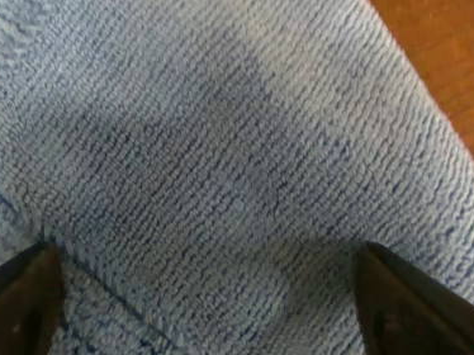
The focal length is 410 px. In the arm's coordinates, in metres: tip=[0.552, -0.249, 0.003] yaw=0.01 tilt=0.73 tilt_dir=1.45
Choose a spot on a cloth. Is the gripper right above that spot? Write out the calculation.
Cloth: pixel (112, 81)
Where the gripper would land: (201, 276)
Offset right in the picture ≈ -0.023 m
Offset up in the picture ≈ 0.044 m
Picture right, in the arm's axes = (cos(yaw), sin(yaw)) = (cos(0.01), sin(0.01)) = (1.000, 0.010)
Picture up, in the arm's axes = (-sin(yaw), cos(yaw)) = (-0.010, 1.000)
Move = offset right × picture right + offset up × picture up = -0.023 × (1.000, 0.010) + 0.044 × (-0.010, 1.000) = (-0.023, 0.044) m
Goal = tip + move = (0.552, -0.249) + (-0.023, 0.044) = (0.529, -0.205) m
Distance to move = √((-0.023)² + 0.044²) = 0.050 m
Lined up (within 0.02 m)? 0.050 ≥ 0.02, so no
